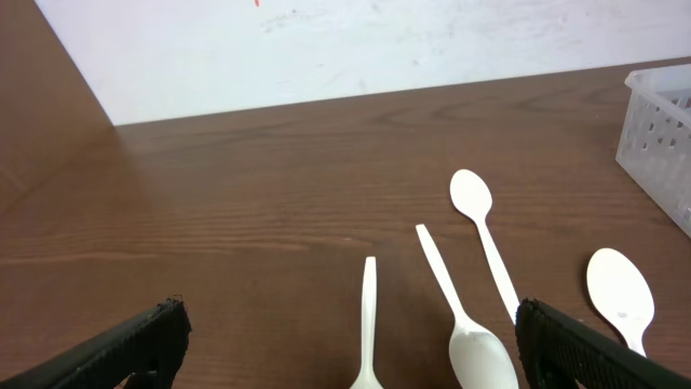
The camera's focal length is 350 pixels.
Q: Splitting the photo into two halves along a vertical line through the gripper, is the white handle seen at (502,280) missing from the right or left part?
A: left
Q: Which edge of the photo, left or right, is the white handle nearer to?
A: right
